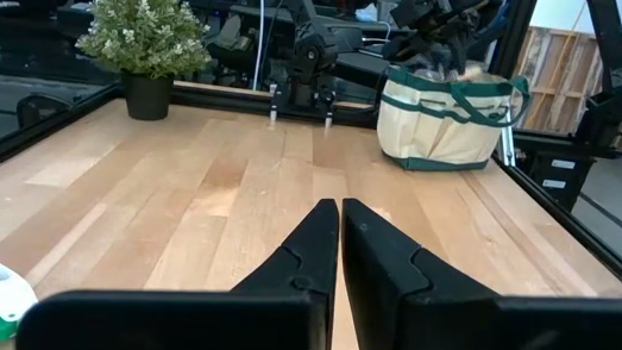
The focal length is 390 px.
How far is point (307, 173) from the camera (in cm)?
56.1
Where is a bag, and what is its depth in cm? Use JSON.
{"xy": [441, 122], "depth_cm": 57.2}
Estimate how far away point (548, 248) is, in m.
0.459
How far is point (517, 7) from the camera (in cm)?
68.4
